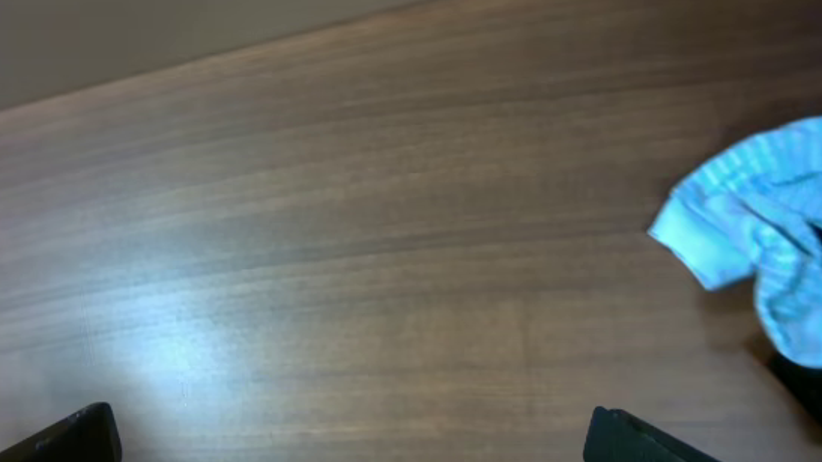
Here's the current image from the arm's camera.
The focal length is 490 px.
how far forward along the tool axis is the cloth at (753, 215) relative to the finger tips
No need to be exact.
=> 0.24 m.
Relative to my gripper, is the cloth on the left or the right?
=> Right.
